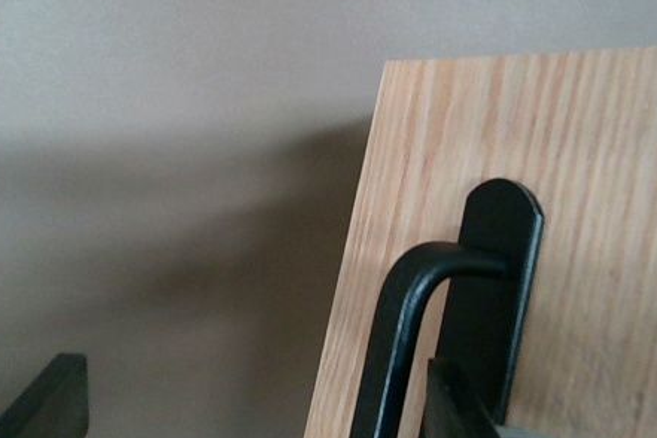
The distance from the fingertips to the bent bar near x=404, y=367 is 43 mm.
